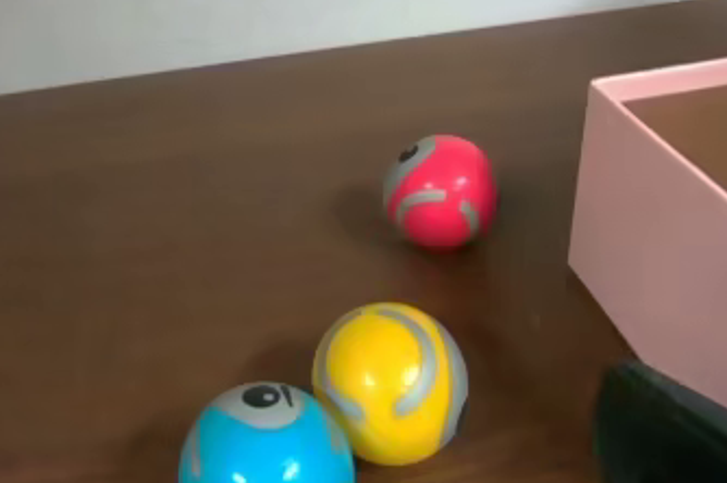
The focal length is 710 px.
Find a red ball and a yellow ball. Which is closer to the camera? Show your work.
Red ball: at (438, 190), depth ≈ 34.8 cm
Yellow ball: at (388, 360), depth ≈ 25.0 cm
Comparison: 25.0 < 34.8
Answer: yellow ball
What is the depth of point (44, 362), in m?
0.345
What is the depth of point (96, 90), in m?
0.612
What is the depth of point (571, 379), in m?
0.297
